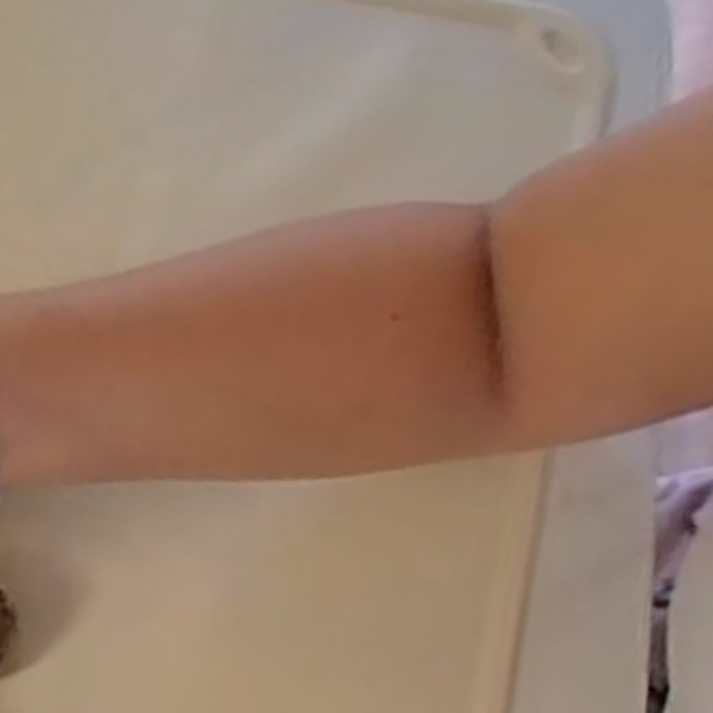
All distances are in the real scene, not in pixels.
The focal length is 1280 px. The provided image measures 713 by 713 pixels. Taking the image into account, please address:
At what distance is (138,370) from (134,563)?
0.12m

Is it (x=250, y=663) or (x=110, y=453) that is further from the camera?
(x=250, y=663)

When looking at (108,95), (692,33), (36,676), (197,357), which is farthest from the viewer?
(692,33)

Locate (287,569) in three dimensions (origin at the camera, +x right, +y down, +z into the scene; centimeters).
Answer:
(-2.5, 7.6, 45.3)

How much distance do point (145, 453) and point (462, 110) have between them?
0.711 ft

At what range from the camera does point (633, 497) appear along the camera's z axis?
470 millimetres

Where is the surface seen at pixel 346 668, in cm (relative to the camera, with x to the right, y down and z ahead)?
(-0.3, 10.9, 44.2)

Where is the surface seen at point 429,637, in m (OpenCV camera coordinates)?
(0.025, 0.098, 0.444)

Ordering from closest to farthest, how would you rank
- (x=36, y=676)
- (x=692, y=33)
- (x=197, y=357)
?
1. (x=197, y=357)
2. (x=36, y=676)
3. (x=692, y=33)

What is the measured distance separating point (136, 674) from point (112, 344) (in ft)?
0.46

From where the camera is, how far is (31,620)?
1.427 ft

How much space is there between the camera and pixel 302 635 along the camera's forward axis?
44.5 centimetres

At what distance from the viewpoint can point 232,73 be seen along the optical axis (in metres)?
0.52

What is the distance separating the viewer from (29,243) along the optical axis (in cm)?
49.6

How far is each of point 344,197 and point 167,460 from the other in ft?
0.55

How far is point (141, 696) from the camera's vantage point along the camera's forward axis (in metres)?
0.43

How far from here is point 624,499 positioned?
1.536 ft

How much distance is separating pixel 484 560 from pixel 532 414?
0.220ft

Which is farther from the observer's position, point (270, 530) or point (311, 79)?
point (311, 79)

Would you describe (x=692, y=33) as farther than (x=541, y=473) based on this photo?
Yes

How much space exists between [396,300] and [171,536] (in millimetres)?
129

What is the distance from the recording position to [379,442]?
41.0cm

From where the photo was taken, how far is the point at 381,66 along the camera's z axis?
1.714 feet
